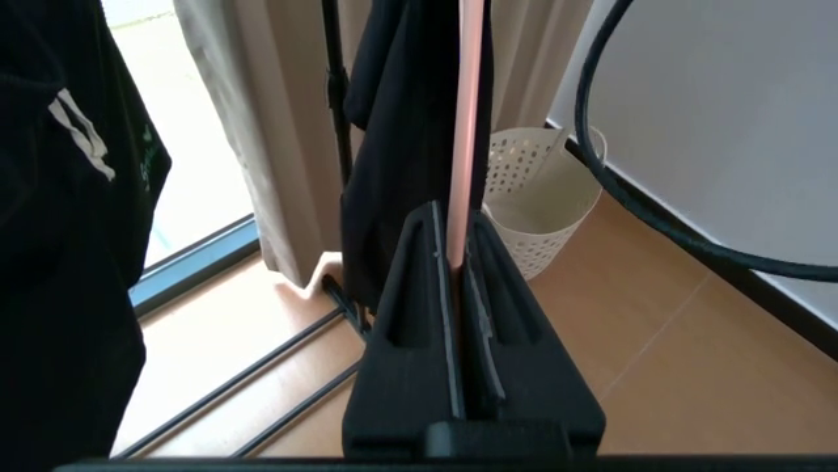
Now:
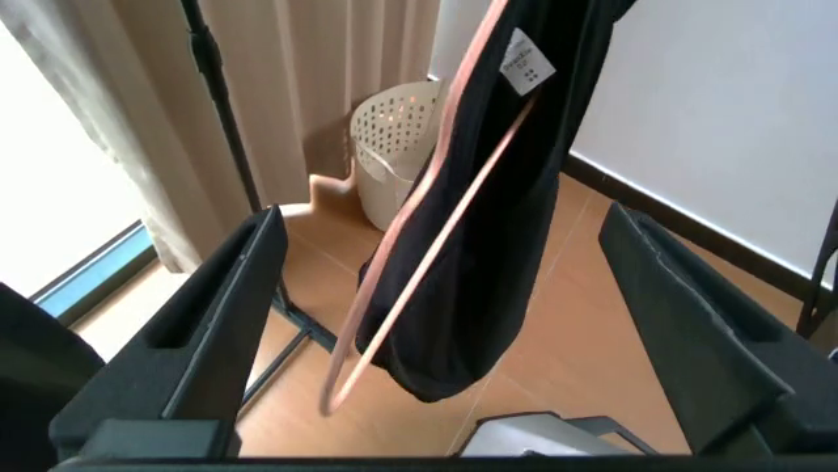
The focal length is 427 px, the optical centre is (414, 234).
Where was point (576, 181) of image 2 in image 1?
[690, 256]
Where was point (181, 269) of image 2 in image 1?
[277, 268]
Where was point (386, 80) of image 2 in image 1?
[504, 121]
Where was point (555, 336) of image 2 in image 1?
[636, 425]
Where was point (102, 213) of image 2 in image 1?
[225, 202]
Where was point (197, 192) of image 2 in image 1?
[306, 202]
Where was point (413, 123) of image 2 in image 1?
[521, 167]
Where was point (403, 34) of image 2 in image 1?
[530, 79]
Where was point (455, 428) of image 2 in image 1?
out of view
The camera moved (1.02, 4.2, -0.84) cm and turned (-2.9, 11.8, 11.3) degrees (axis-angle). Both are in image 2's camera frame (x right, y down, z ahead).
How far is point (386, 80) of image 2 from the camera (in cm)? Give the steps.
In image 1: (504, 121)
Lens distortion: small
Without the rotation = (504, 121) rotated by (2.9, -11.8, -11.3) degrees = (390, 93)
Shift in y = 93 - 80 = 13 px
Pixels from centre = 93 - 234 = -141 px
Depth = (focal length * move down - pixels from centre * move ahead) / shift = (427 * 4.2 - (-141) * (-0.84)) / 13 = (1793.4 - 118.44) / 13 = 1674.96 / 13 = 128.8 cm
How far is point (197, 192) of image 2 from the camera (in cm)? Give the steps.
In image 1: (306, 202)
Lens distortion: small
Without the rotation = (306, 202) rotated by (2.9, -11.8, -11.3) degrees = (199, 210)
Shift in y = 210 - 192 = 18 px
Pixels from centre = 210 - 234 = -24 px
Depth = (focal length * move down - pixels from centre * move ahead) / shift = (427 * 4.2 - (-24) * (-0.84)) / 18 = (1793.4 - 20.16) / 18 = 1773.24 / 18 = 98.5 cm
